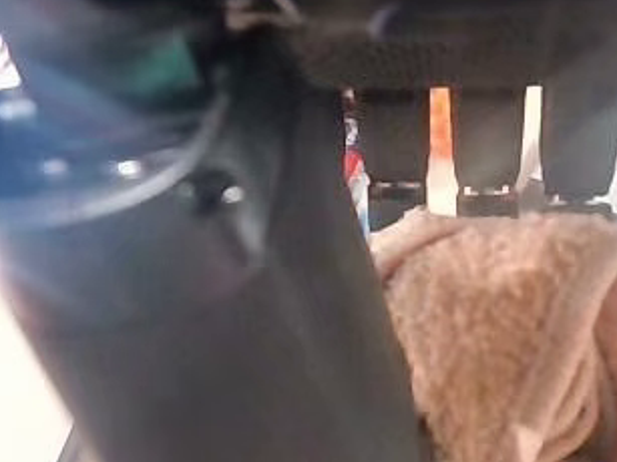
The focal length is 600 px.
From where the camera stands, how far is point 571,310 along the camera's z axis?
7.7cm

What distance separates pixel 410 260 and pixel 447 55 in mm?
40

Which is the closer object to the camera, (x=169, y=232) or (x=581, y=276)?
(x=169, y=232)

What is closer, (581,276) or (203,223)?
(203,223)

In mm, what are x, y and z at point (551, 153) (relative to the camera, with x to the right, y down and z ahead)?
(43, -14, 102)

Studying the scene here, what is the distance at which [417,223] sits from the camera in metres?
0.096

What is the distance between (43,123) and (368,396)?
3.9 centimetres

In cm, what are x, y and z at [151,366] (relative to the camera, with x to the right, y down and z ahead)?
(-1.4, 1.3, 5.9)

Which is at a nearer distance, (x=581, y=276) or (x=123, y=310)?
(x=123, y=310)

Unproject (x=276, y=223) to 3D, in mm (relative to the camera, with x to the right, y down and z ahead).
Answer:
(-3, -1, 55)

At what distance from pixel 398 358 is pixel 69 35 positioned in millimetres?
44

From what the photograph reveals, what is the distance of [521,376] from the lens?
0.251 feet

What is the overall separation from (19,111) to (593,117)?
83 mm

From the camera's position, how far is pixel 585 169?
10.4 cm

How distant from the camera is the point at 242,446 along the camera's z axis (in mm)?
62

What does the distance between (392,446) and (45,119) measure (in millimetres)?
46

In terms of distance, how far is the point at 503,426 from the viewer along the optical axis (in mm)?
75

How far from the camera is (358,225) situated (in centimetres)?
6.5

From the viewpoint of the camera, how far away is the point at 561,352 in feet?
0.249

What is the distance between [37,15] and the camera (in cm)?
5.4
